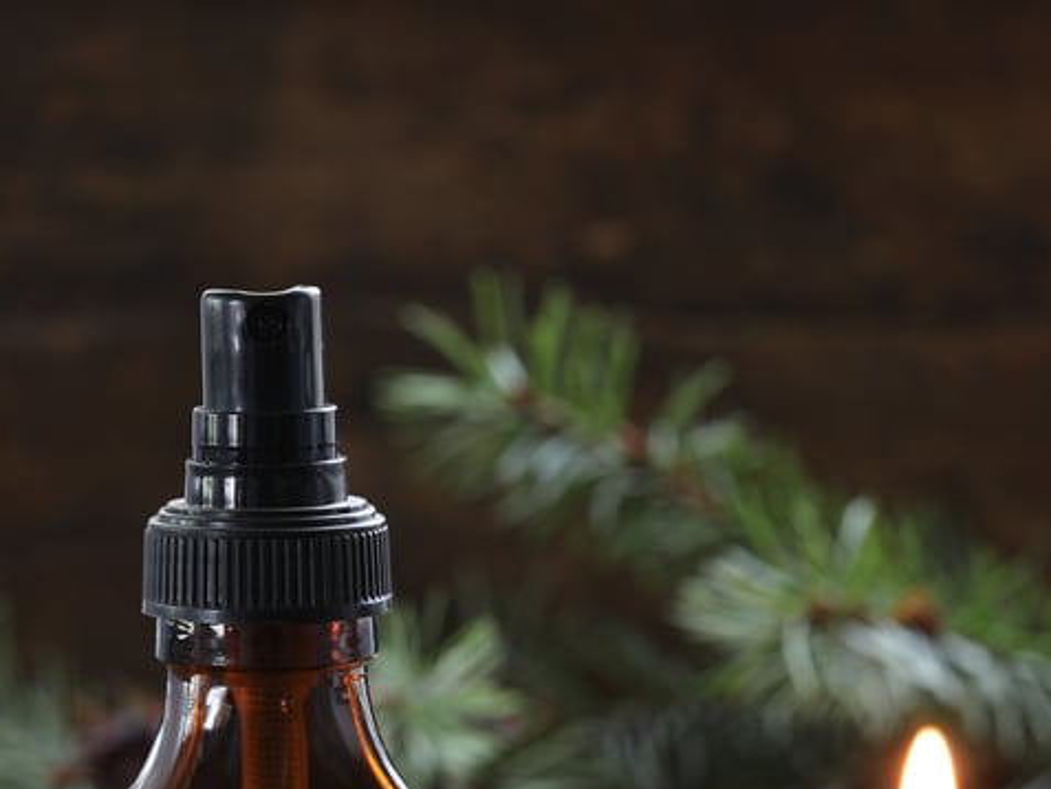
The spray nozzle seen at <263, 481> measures 0.9 in across.
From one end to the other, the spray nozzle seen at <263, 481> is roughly 1.5 in.
